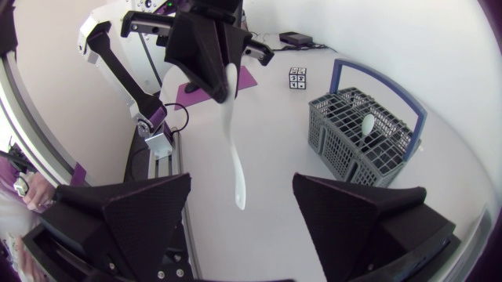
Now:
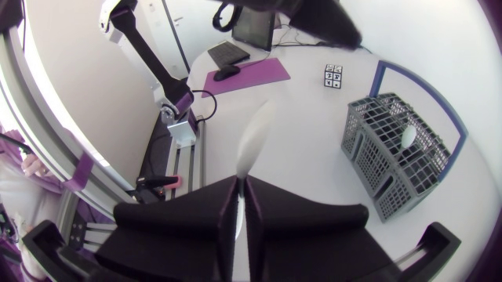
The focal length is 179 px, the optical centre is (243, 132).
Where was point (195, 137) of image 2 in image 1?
[171, 147]
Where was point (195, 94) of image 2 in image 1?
[168, 107]
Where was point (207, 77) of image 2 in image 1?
[178, 90]
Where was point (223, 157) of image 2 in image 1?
[199, 164]
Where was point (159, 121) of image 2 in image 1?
[136, 135]
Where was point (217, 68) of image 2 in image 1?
[187, 80]
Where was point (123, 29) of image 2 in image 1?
[99, 50]
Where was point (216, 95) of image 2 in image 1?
[188, 107]
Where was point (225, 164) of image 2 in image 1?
[200, 169]
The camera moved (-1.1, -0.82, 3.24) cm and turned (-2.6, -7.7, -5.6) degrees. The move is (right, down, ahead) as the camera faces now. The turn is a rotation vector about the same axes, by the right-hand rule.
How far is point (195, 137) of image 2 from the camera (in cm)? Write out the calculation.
Match in image 1: (171, 147)
Lens distortion: small
Without the rotation = (171, 147) rotated by (2.6, 7.7, 5.6) degrees = (197, 133)
Shift in y = 133 - 137 = -4 px, too small to triangulate
Depth ~ 43.5 cm
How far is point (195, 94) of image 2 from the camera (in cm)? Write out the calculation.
Match in image 1: (168, 107)
Lens distortion: too large to triangulate
Depth ~ 70.3 cm
